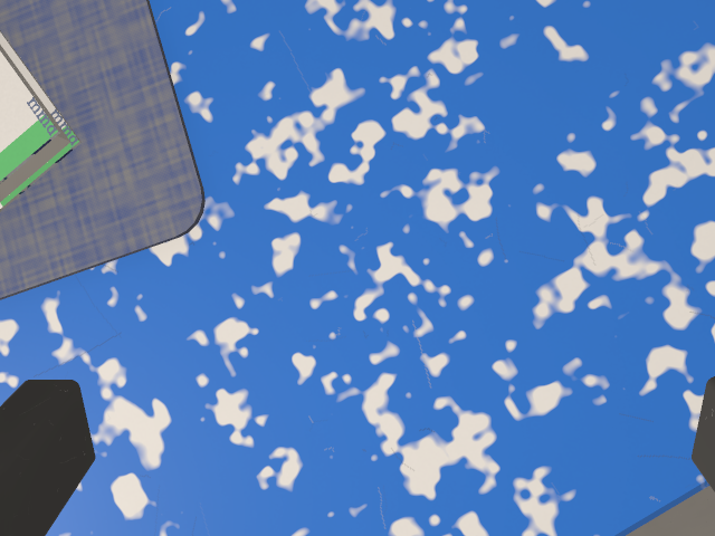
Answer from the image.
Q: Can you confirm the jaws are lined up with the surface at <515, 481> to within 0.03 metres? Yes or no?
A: no
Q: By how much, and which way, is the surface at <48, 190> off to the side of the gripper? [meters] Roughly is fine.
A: left: 0.09 metres
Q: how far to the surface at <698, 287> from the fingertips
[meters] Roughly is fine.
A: 0.09 metres
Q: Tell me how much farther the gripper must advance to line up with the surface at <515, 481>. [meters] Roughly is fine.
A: 0.03 metres
